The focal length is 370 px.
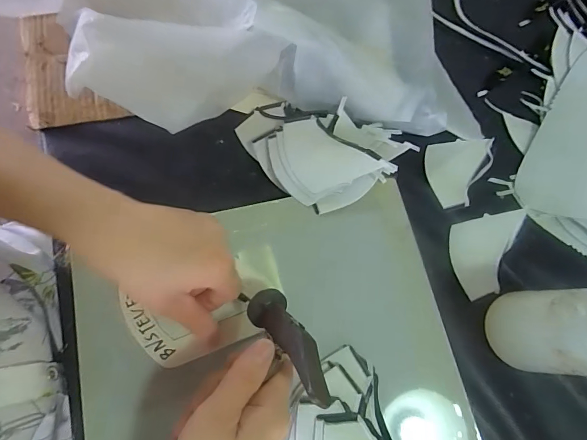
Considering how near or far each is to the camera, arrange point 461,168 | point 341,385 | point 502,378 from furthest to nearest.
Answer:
point 461,168 > point 502,378 > point 341,385

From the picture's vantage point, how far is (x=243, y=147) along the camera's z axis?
0.360 m

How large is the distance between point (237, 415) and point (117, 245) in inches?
4.94

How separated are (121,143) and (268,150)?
141mm

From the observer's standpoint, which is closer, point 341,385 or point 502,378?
point 341,385

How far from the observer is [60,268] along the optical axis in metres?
0.317

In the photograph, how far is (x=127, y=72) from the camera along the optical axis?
0.973ft

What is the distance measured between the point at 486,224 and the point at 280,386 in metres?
0.241

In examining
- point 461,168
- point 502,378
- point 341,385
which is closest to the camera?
point 341,385

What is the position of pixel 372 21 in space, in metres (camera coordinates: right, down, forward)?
(0.069, -0.176, 0.325)

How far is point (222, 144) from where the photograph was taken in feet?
1.182

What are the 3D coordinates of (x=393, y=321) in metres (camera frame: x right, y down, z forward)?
(0.087, 0.089, 0.321)

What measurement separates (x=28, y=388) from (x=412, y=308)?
303 mm

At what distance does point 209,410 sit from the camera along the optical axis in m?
0.209

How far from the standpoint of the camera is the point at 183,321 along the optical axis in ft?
0.889

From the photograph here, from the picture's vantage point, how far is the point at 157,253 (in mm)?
233

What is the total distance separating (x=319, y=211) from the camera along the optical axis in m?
0.327

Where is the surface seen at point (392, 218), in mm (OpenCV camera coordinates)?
(89, -1, 331)

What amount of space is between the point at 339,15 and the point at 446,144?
163 mm

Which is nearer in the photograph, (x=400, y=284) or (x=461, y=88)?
(x=400, y=284)

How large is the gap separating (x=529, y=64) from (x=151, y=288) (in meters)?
0.441

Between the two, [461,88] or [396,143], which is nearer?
[396,143]

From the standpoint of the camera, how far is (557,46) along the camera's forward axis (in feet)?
1.299
